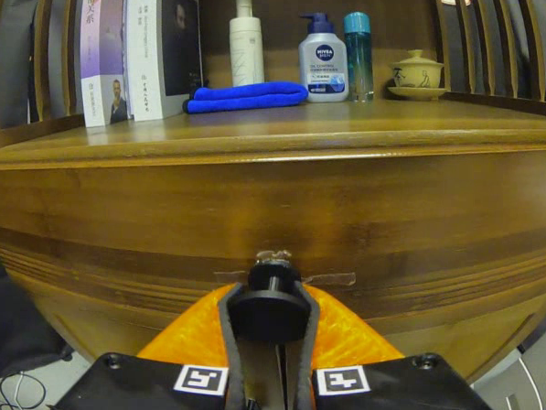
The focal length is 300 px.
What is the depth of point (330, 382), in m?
0.062
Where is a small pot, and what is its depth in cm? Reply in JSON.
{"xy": [417, 71], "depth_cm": 36.6}
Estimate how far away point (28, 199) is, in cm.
16.6
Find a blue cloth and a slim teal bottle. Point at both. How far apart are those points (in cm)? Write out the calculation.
Blue cloth: at (271, 94), depth ≈ 32.3 cm
Slim teal bottle: at (356, 23), depth ≈ 34.4 cm
Gap in the image plane ≈ 16.9 cm
Depth gap = 34.4 - 32.3 = 2.1 cm
Straight-line distance = sqrt(gap in the image plane^2 + depth gap^2) = sqrt(16.9^2 + 2.1^2) = 17.0 cm
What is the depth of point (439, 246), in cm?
14.5
